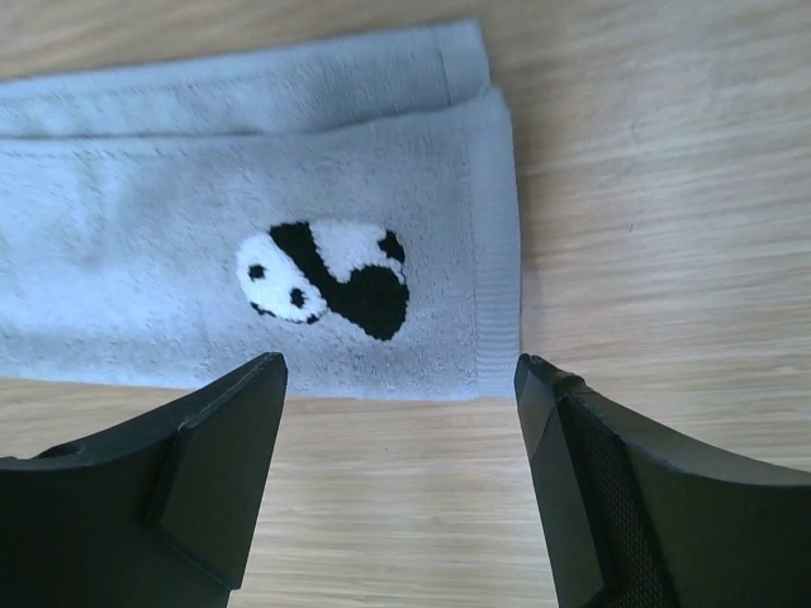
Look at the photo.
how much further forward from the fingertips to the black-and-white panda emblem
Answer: Around 4.6 centimeters forward.
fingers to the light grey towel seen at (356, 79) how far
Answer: 9.2 centimeters, roughly.
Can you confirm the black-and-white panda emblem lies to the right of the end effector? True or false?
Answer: false
